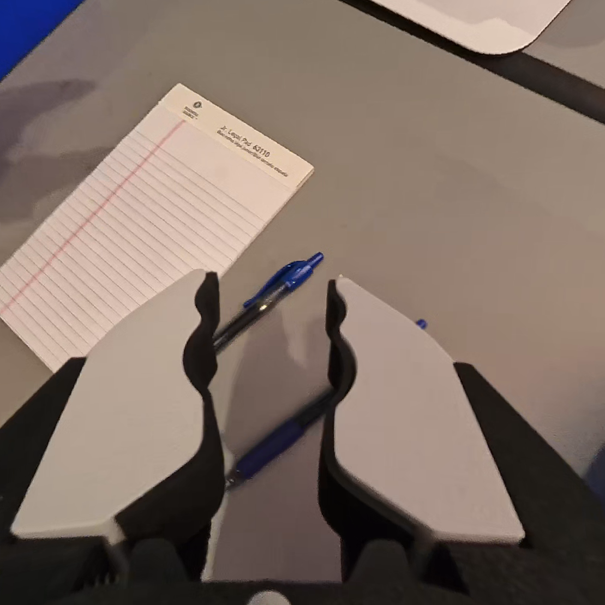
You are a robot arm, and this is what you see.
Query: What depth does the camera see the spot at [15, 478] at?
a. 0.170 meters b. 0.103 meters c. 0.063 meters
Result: c.
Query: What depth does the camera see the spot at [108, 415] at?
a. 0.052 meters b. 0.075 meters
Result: b.
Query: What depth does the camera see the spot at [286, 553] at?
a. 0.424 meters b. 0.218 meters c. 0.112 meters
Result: b.
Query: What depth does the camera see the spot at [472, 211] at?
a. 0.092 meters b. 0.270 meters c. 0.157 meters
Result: b.
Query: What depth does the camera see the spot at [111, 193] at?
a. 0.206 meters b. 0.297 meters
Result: b.
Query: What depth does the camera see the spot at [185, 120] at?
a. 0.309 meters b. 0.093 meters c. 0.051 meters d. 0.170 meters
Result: a.
